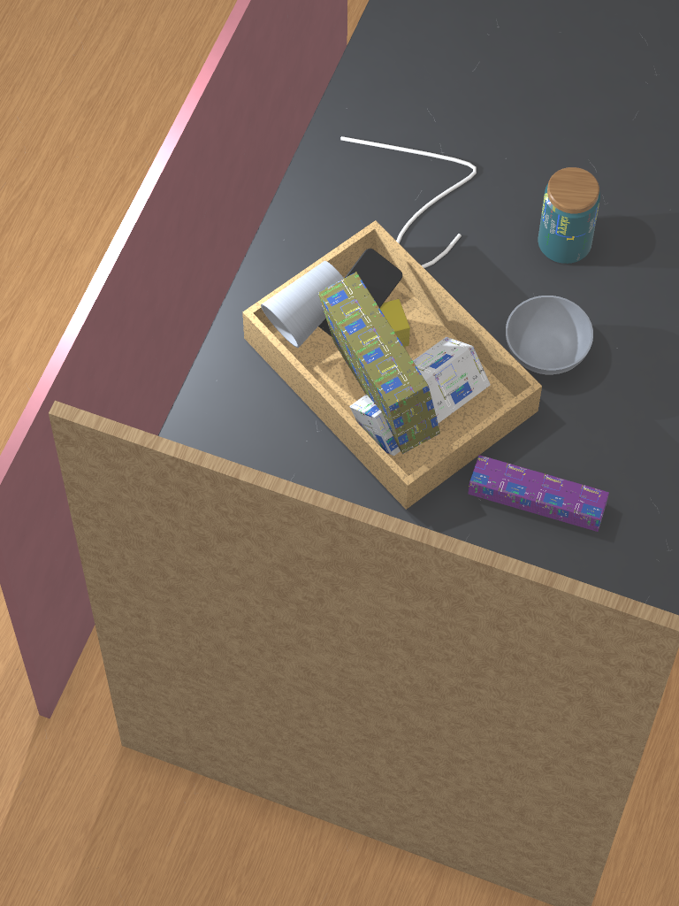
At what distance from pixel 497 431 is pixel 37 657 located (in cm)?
88.2

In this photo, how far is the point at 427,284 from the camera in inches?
134.28

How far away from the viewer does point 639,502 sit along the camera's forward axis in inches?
130.32

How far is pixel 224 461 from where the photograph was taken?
2.813 m

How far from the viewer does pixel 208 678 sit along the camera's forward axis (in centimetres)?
342.6

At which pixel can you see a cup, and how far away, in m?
[301,304], 3.316 m

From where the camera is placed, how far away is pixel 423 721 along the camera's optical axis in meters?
3.252

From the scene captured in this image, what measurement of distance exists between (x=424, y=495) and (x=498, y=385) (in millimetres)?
218

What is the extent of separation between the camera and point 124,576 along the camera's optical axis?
10.525ft

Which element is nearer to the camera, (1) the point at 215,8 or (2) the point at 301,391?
(2) the point at 301,391

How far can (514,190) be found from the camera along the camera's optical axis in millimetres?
3575

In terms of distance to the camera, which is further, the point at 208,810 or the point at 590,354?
the point at 208,810

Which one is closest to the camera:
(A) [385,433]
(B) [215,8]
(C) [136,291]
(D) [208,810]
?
(A) [385,433]

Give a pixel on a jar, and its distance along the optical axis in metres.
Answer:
[568,215], 3.394 metres

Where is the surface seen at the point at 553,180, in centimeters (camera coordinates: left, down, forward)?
(-32.2, -41.1, 340.3)

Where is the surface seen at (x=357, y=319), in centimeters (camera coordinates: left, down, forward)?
(-2.6, -19.0, 321.8)

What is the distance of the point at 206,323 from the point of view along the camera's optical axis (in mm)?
4021

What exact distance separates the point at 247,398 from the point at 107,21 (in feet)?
4.880

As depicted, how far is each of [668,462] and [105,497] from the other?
0.870 metres
